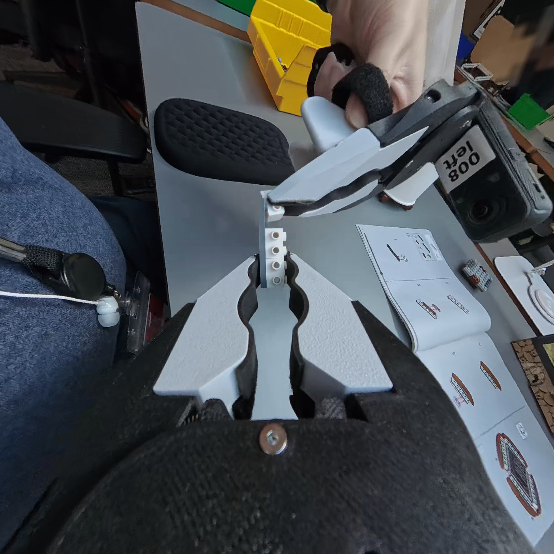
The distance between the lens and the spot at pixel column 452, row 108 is 13.2 centimetres.
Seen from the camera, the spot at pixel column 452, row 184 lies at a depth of 18.6 centimetres.
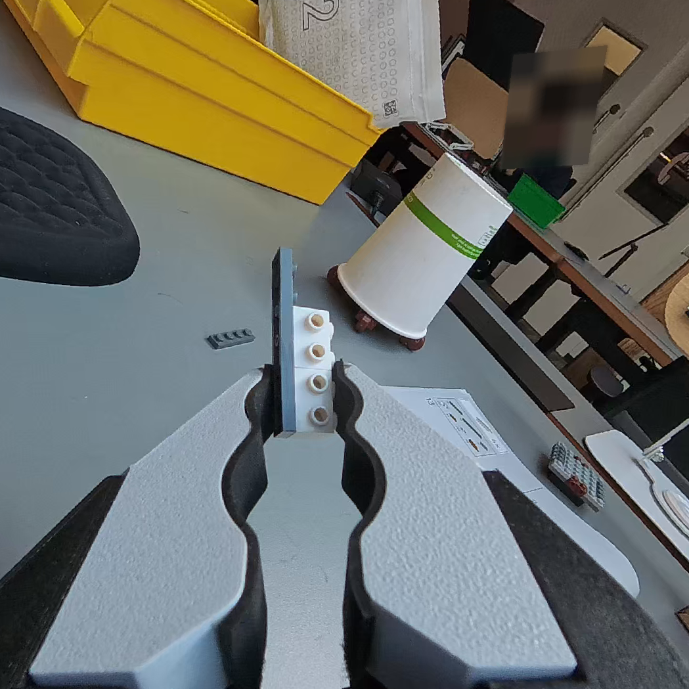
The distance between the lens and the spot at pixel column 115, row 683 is 5.6 centimetres.
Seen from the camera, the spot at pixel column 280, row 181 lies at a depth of 53.3 centimetres.
